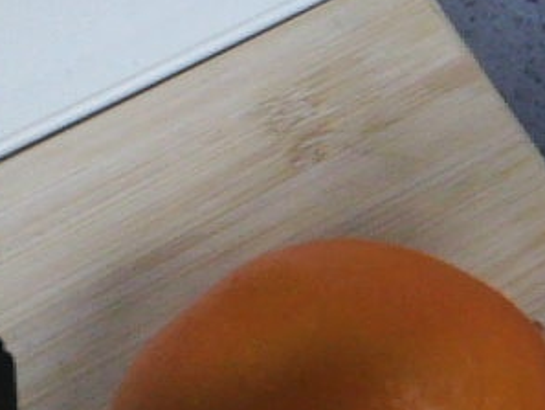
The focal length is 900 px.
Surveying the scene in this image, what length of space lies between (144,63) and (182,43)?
10 millimetres

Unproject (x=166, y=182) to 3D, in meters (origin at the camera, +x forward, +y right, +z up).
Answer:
(0.200, -0.023, 0.005)

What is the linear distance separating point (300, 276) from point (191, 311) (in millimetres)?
20

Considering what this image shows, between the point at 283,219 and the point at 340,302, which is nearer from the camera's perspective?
the point at 340,302

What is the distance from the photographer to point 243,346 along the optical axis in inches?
5.23

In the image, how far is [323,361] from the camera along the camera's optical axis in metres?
0.13

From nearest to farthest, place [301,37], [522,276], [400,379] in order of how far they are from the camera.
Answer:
[400,379] → [522,276] → [301,37]

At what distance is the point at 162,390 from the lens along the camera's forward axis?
138 millimetres

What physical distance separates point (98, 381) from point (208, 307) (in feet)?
0.18

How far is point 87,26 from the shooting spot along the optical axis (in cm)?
22.6

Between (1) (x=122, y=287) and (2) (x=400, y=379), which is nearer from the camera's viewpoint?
(2) (x=400, y=379)

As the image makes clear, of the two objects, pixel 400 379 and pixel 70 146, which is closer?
pixel 400 379

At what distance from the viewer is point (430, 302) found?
0.13 meters

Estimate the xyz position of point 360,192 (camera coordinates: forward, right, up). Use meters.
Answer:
(0.195, 0.019, 0.003)

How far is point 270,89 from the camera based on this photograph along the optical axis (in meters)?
0.20

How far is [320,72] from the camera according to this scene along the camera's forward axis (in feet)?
0.67

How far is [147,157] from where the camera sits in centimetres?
20.2

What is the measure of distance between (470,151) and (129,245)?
3.02 inches

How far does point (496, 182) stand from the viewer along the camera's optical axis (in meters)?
0.19

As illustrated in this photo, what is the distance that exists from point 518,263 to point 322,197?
0.146 feet

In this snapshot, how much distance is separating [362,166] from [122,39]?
0.07 m

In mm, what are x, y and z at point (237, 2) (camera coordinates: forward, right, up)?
(221, -8, 49)

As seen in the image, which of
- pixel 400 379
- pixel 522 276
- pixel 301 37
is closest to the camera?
pixel 400 379
